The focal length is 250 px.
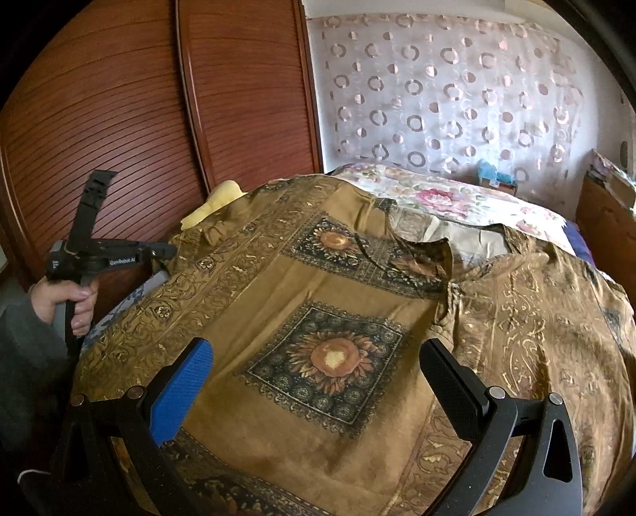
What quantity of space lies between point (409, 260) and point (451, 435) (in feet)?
0.656

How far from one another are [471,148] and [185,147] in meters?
1.862

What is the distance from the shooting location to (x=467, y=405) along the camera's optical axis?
0.207 ft

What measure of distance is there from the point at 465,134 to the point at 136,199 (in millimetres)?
2019

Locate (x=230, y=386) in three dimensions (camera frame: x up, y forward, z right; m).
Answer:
(-0.093, 0.182, -0.070)

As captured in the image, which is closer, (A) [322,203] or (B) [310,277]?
(B) [310,277]

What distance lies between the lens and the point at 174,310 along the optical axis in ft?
0.818

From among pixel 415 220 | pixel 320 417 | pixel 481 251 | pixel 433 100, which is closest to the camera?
pixel 320 417

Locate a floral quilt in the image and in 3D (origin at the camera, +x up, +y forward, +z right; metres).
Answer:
[457, 198], at (0.352, 0.995, 0.665)

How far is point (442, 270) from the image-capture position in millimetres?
262

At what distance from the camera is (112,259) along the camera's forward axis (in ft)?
0.669

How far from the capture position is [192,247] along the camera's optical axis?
32.8 centimetres

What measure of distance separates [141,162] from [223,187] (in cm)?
28.3

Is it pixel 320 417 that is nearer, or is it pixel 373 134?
pixel 320 417

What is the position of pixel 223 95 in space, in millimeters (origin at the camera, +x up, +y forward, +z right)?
(643, 683, -329)

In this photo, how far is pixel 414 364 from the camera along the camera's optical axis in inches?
7.07

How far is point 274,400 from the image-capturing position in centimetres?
17.0

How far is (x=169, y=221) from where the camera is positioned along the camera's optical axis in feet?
2.320

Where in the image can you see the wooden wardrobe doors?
[119, 119]
